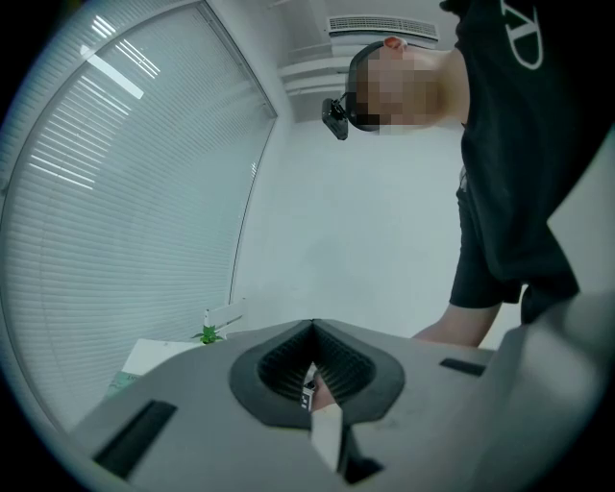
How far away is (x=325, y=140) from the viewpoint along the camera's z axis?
40.80 inches

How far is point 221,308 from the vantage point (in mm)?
687

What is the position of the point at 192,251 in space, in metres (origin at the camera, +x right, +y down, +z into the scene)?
(-0.542, 0.024, 0.575)

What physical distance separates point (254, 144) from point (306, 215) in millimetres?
607

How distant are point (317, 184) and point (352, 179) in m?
0.248

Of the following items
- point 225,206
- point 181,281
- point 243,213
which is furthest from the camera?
point 243,213

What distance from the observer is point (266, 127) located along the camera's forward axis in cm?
89.1

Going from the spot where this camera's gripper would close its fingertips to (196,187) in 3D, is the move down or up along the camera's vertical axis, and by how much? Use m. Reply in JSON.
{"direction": "up", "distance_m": 0.325}

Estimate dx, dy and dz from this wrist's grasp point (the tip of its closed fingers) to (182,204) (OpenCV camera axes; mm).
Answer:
(-553, -236, 388)

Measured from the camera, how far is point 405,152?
0.855 m

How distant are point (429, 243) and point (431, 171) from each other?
0.546 meters

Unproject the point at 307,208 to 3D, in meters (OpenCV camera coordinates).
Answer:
(0.000, -0.266, 0.989)

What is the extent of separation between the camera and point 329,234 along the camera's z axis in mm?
923

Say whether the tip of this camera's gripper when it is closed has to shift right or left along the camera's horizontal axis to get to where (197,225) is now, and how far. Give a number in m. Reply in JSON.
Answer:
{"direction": "left", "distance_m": 0.530}

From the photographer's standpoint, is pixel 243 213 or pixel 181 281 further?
pixel 243 213

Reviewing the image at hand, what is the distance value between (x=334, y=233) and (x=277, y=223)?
0.424m

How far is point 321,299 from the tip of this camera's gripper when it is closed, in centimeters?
81.7

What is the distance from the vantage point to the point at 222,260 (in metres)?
0.747

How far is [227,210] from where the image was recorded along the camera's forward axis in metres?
0.741

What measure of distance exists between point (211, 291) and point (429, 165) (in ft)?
5.406

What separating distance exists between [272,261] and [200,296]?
1.664 feet

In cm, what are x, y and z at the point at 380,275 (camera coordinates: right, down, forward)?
(43.0, 17.5, 80.4)

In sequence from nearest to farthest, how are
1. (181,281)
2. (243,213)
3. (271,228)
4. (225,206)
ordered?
(181,281), (225,206), (243,213), (271,228)

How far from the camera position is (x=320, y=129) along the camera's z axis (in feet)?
3.504

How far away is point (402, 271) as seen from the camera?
2.531ft

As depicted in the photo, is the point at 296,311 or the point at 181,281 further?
the point at 296,311

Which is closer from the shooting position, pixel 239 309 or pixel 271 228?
pixel 239 309
